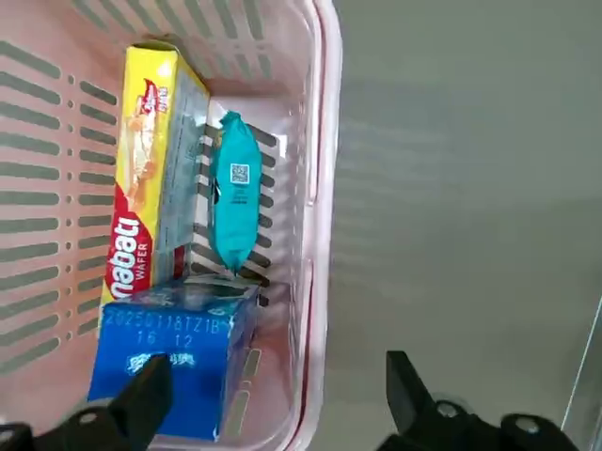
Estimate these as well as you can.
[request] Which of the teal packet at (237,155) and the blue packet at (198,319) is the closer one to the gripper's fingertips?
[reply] the blue packet
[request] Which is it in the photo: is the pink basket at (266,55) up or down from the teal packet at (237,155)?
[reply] up
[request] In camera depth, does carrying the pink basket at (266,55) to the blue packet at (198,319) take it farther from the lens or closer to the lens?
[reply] closer
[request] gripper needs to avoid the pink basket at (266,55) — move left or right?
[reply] right
